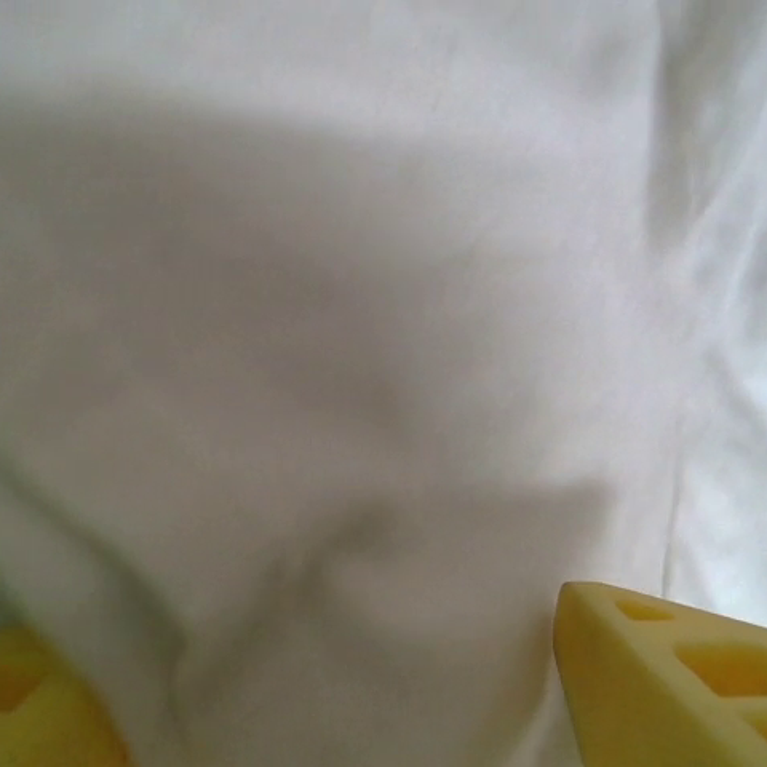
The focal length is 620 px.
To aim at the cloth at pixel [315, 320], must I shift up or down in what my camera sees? up
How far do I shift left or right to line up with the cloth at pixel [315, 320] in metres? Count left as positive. 0.008
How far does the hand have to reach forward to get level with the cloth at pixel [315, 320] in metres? 0.032
